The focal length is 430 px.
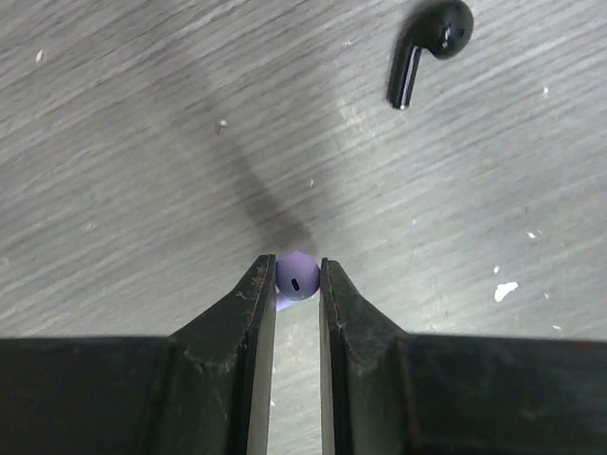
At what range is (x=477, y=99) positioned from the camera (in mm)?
134

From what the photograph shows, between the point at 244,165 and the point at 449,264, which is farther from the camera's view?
the point at 449,264

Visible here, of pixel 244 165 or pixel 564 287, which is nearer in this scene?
pixel 244 165

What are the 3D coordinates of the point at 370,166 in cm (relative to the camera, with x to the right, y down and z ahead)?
(2.2, -2.0, 14.4)

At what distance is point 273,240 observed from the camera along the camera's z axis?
0.16 metres

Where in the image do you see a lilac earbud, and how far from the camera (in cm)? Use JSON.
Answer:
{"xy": [298, 279], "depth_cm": 13.9}

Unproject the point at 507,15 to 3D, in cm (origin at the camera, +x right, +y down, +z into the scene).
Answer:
(5.9, -6.1, 12.2)

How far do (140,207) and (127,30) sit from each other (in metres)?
0.06

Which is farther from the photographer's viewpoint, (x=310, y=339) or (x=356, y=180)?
(x=310, y=339)

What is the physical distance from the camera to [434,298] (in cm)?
17.7

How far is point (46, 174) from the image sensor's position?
13.8 centimetres

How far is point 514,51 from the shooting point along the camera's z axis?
0.417ft

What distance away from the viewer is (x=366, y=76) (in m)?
0.13

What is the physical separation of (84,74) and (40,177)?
39mm

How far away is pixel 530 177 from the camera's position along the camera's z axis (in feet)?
0.49

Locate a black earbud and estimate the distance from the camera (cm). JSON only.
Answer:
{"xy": [432, 45], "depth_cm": 11.6}

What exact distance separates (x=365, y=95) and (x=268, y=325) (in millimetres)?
75

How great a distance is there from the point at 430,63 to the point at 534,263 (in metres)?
0.09

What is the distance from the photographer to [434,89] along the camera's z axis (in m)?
0.13
